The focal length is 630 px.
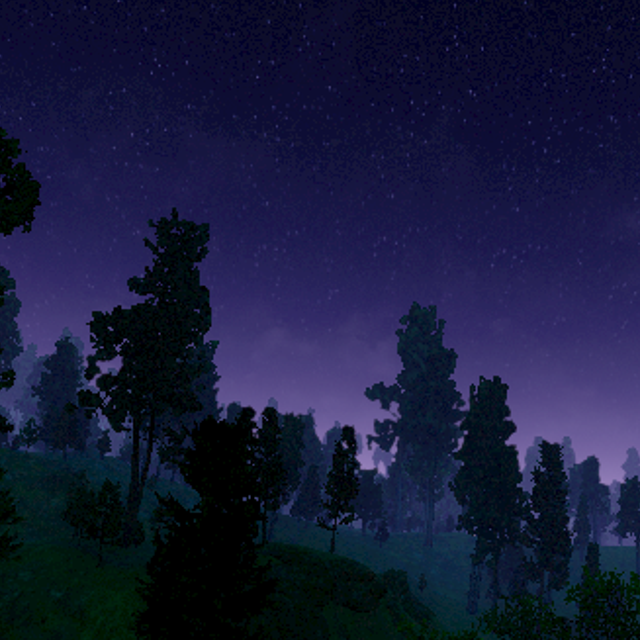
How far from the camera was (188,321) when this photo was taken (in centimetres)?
7939

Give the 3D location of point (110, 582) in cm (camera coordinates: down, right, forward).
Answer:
(2556, -2006, 5981)

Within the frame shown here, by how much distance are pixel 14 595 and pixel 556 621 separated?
49259mm

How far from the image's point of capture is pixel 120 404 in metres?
76.7

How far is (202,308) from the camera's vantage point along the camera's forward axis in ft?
272

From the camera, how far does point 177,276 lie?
83.6m

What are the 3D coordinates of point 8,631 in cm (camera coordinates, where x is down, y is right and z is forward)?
(2717, -2679, 5384)

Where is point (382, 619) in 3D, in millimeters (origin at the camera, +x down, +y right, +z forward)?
(34909, 7371, 68137)

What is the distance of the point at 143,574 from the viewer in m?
60.4

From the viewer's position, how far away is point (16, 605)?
5712 centimetres

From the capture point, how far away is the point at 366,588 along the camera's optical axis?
68.2 m

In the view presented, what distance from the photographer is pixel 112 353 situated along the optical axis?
260 feet

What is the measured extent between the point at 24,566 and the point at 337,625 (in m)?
32.5

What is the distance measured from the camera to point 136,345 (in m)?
80.4
